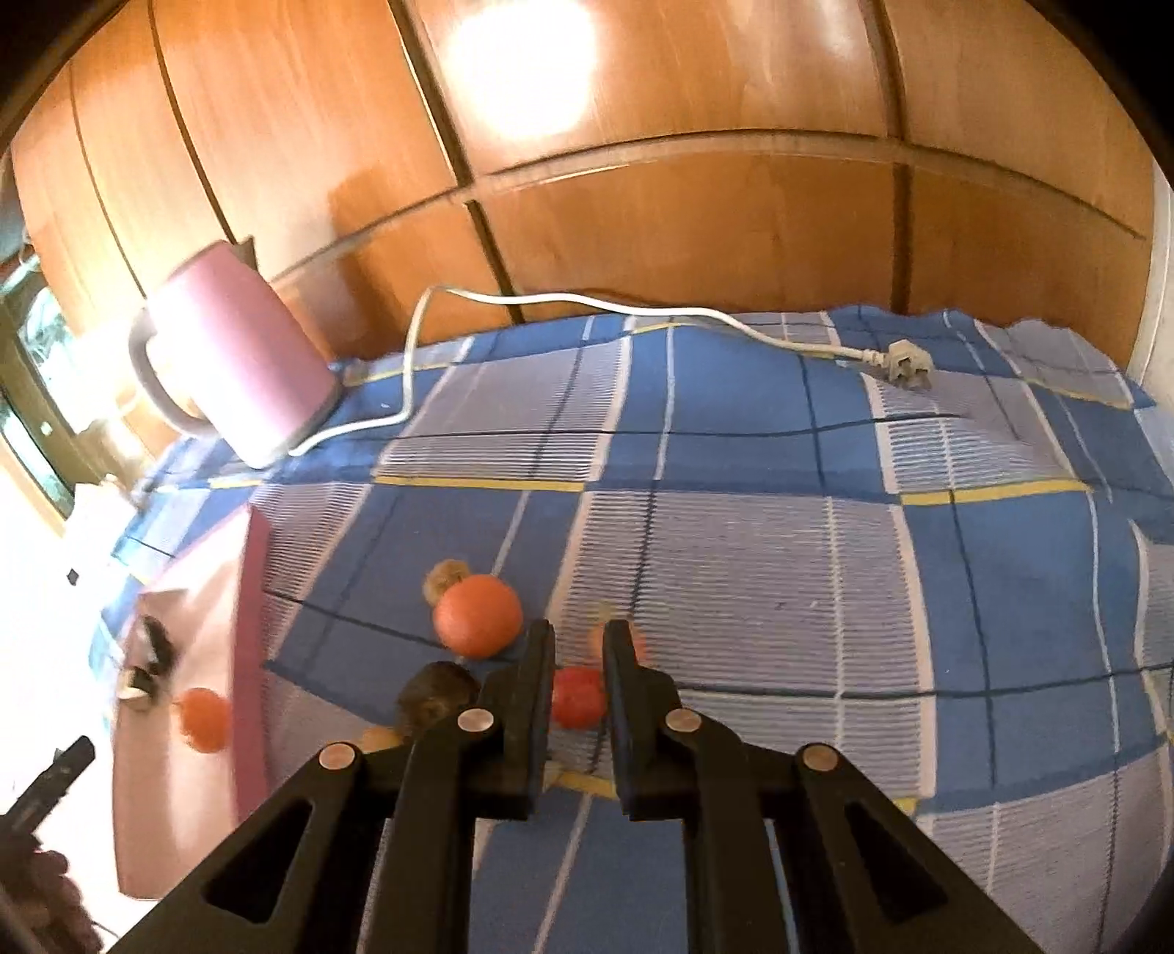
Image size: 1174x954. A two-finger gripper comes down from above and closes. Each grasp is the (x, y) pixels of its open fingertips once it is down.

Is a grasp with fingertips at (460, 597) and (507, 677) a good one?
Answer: Yes

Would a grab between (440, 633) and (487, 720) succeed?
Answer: No

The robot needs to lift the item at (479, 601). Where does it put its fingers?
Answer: [[447, 584], [531, 690]]

